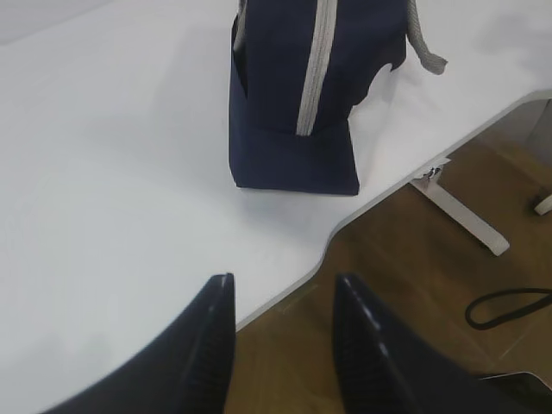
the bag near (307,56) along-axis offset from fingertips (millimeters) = 247
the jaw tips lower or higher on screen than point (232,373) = higher
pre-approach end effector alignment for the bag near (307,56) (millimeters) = 21 to the right and 53 up
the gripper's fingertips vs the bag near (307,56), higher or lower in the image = lower
